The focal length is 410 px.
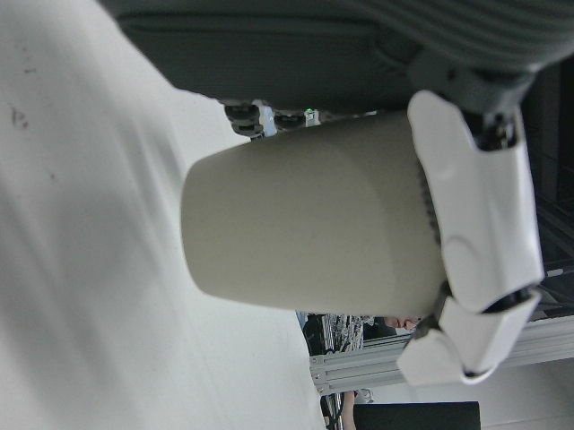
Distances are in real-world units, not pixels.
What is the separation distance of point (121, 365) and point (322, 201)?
12.4cm

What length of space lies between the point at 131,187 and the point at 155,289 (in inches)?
2.17

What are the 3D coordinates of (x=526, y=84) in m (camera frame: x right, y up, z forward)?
(0.038, 0.021, 0.066)

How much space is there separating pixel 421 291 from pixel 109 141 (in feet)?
0.541

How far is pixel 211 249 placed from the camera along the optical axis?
0.425ft

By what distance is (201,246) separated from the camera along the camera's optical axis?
5.19 inches

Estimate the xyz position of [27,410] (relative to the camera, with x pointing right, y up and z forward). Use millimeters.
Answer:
(-78, -59, 124)

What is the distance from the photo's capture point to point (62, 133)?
0.167m

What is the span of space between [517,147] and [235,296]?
0.312ft

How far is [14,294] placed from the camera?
0.128 meters

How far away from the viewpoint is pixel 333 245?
0.356ft

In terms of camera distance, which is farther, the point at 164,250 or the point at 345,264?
the point at 164,250

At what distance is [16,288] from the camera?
5.08 inches

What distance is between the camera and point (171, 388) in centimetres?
21.5

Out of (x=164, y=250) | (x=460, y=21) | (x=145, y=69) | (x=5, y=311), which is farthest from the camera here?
(x=145, y=69)

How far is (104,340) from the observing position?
167 mm

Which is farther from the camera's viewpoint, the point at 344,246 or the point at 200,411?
the point at 200,411

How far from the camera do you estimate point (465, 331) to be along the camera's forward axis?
3.42 inches

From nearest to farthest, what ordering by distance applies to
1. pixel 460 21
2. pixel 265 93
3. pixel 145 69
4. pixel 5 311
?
1. pixel 460 21
2. pixel 265 93
3. pixel 5 311
4. pixel 145 69

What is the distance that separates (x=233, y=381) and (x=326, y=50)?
28.5 cm

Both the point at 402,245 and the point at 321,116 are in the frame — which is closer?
the point at 402,245

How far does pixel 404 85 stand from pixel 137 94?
197mm

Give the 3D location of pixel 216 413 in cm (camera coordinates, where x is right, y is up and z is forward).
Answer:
(-4.6, -13.0, 26.8)
